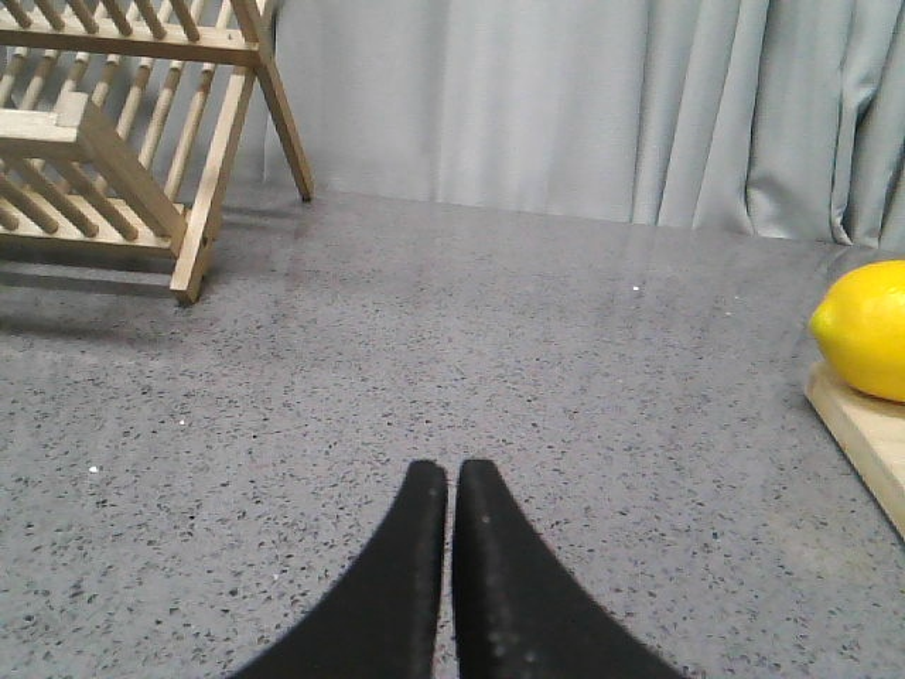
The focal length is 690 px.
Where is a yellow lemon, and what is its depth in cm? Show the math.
Pixel: (859, 318)
Edges: (857, 269), (857, 388)
Apparent span = 388 - 269 = 119 px
Actual span ≈ 5.3 cm
Depth = focal length * actual span / apparent span = 690 * 5.3 / 119 = 30.7 cm
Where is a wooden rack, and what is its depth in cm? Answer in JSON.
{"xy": [79, 187], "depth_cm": 34.1}
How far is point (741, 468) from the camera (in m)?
0.297
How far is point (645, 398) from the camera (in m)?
0.351
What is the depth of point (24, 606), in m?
0.204
